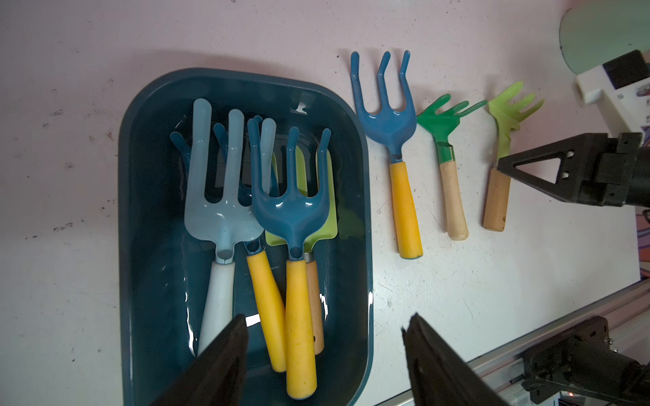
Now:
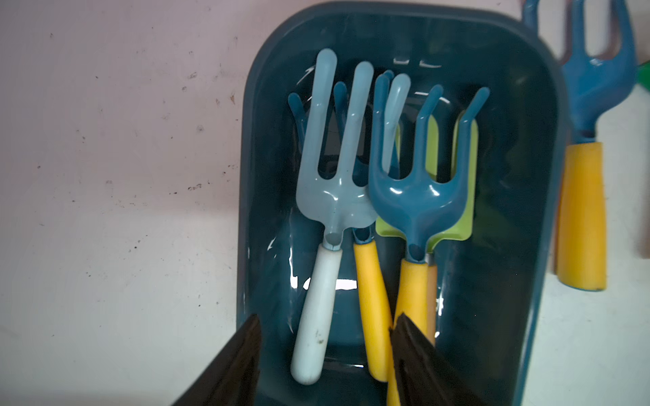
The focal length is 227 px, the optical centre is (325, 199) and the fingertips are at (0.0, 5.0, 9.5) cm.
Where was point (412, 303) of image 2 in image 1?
[295, 294]
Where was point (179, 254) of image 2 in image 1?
[42, 305]
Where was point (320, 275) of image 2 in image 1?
[216, 288]
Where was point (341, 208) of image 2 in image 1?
[230, 226]
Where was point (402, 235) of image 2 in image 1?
[285, 241]
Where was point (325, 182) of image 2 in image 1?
[212, 205]
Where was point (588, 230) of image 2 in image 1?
[407, 218]
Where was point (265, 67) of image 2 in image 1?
[142, 110]
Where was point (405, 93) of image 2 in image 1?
[273, 132]
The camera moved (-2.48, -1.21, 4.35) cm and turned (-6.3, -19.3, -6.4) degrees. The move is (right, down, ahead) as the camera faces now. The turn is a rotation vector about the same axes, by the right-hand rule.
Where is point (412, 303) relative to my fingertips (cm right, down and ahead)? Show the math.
Same point in image 1: (295, 294)
Lens distortion: small
With the camera's turn undone = (295, 294) rotated by (6.3, 19.3, 6.4) degrees = (363, 267)
Parallax in x = 363 - 412 = -49 px
Pixels from centre = 363 - 325 = 38 px
Depth = (focal length × move right - pixels from centre × move ahead) / parallax = (227 × (-2.48) - 38 × 4.35) / (-49) = (-562.96 - 165.3) / (-49) = -728.26 / (-49) = 14.9 cm
Right of the camera ≈ 5.7 cm
Down from the camera ≈ 6.4 cm
From the fingertips = (right, down, depth) - fingertips = (5.7, 6.4, 14.9) - (0.0, 5.0, 9.5) = (5.7, 1.4, 5.4) cm
Between the fingers? no
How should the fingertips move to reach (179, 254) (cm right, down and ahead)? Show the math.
Same point in image 1: (42, 305)
Lens distortion: small, but non-square pixels can throw off triangulation
Estimated depth ≈ 19.5 cm
Right of the camera ≈ -12.5 cm
Down from the camera ≈ 4.4 cm
From the fingertips = (right, down, depth) - fingertips = (-12.5, 4.4, 19.5) - (0.0, 5.0, 9.5) = (-12.5, -0.6, 10.0) cm
Between the fingers? no
